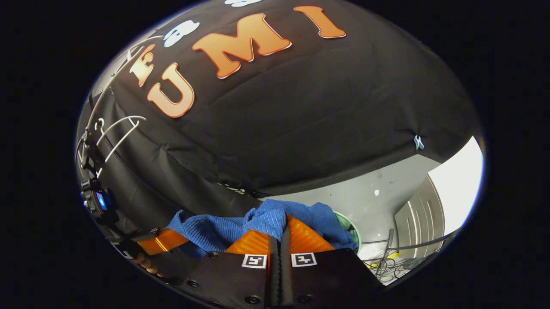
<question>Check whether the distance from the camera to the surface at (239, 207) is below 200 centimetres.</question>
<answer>yes</answer>
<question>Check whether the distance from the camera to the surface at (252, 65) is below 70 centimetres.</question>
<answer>yes</answer>
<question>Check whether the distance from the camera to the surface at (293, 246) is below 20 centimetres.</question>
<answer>yes</answer>
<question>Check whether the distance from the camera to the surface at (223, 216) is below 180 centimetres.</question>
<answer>yes</answer>
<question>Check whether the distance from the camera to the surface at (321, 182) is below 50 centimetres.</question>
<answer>no</answer>
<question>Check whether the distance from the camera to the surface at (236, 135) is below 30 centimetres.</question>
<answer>no</answer>
